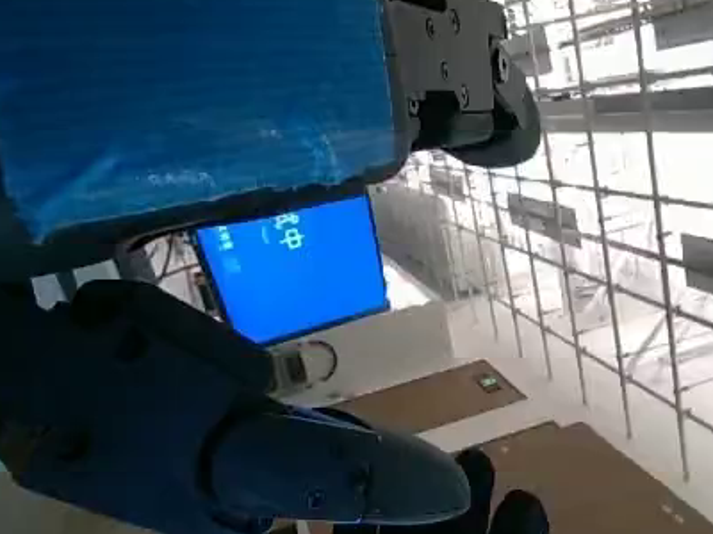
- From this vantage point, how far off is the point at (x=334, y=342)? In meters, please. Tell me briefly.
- 4.64 metres or so.
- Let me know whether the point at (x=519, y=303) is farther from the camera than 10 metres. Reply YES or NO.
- NO
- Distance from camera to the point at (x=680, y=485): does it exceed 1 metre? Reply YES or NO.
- YES
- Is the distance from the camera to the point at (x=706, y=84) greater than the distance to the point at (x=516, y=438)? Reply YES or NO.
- NO
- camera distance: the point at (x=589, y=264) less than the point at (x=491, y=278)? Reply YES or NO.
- YES
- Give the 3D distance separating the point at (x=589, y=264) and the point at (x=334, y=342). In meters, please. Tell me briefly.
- Approximately 1.73 metres.
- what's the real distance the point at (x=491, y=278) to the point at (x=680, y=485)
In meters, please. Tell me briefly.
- Looks like 2.41 metres.
